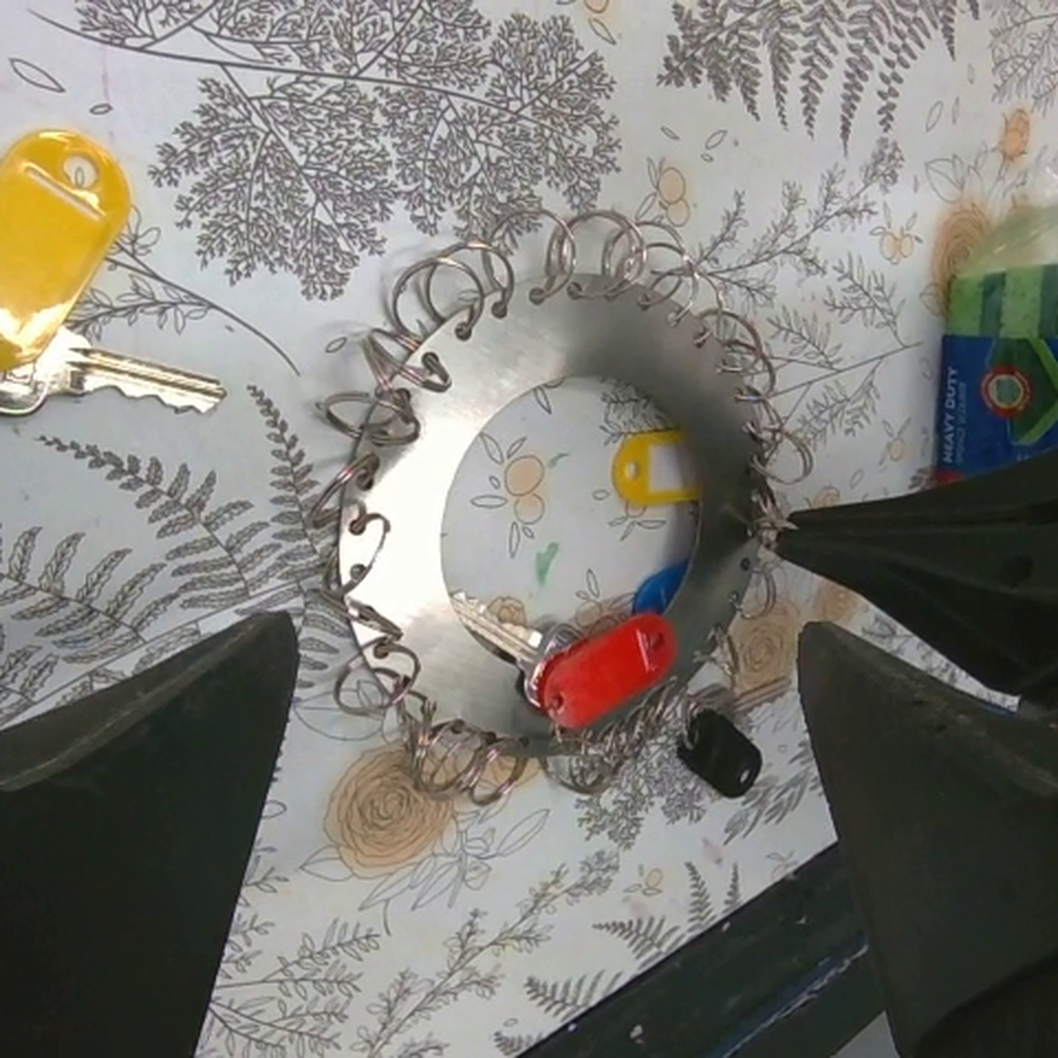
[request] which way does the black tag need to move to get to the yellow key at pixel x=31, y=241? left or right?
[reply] left
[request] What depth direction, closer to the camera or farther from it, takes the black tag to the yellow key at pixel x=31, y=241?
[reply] closer
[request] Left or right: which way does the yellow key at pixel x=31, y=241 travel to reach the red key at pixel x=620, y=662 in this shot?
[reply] right
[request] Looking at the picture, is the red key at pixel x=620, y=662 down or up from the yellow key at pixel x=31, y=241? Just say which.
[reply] down
